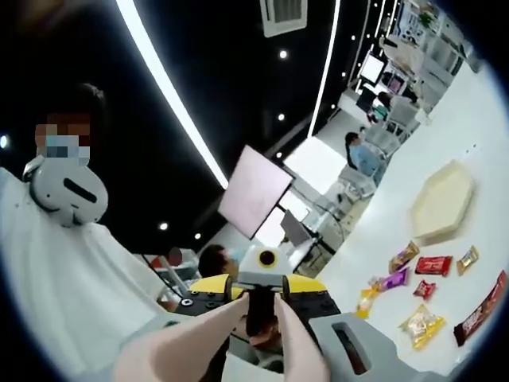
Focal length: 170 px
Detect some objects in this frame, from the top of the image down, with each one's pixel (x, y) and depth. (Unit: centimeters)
computer monitor: [256, 185], 103.1 cm
yellow candy wrapper: [367, 296], 26.0 cm

